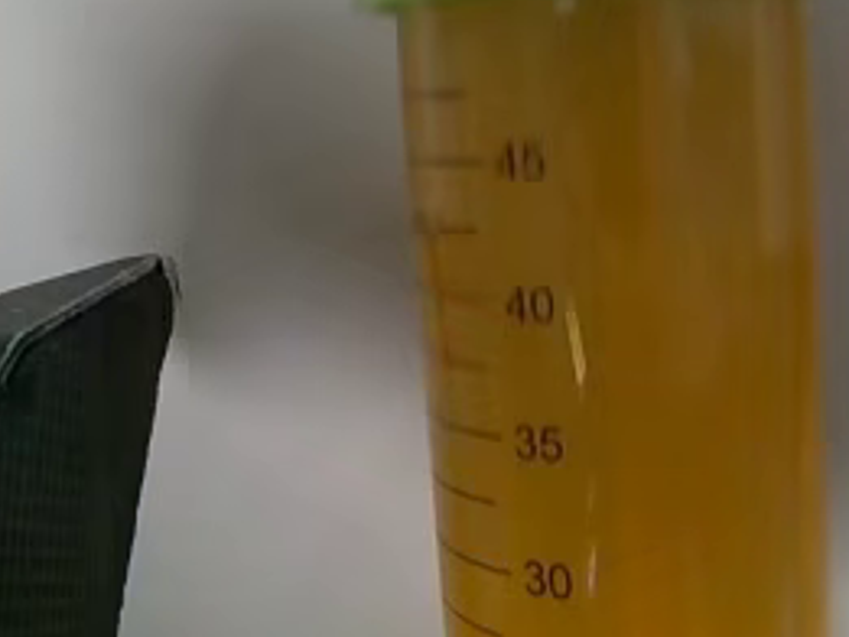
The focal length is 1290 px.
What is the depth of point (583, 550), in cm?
8.9
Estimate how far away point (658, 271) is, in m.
0.085
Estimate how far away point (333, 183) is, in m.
0.109
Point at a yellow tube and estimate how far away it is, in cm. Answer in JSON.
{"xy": [606, 134], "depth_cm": 8.4}
